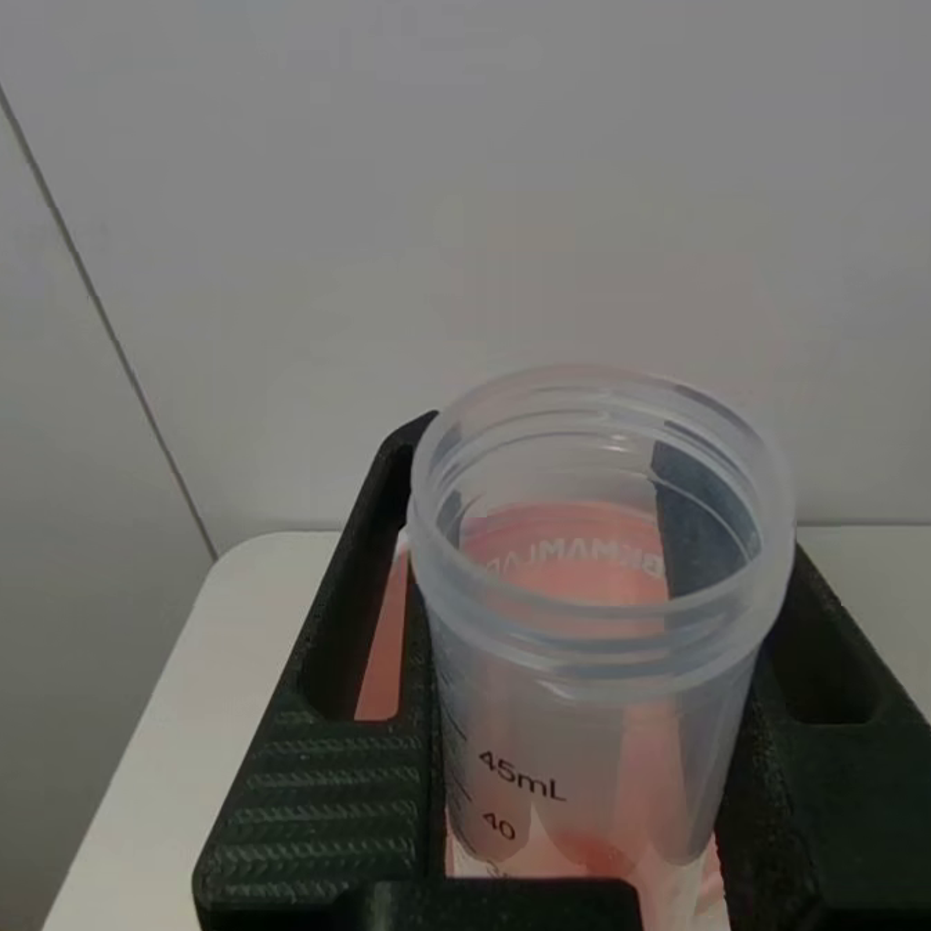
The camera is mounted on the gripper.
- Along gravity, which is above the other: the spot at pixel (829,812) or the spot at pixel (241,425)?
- The spot at pixel (829,812) is higher.
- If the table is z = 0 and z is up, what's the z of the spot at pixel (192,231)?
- It's 160 mm up.
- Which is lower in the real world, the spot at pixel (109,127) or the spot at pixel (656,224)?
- It's the spot at pixel (656,224).
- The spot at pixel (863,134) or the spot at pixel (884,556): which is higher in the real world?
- The spot at pixel (863,134) is higher.
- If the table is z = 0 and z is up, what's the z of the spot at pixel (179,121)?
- It's 200 mm up.
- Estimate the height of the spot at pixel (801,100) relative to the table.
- Its height is 183 mm.
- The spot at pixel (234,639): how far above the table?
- It's 0 mm up.
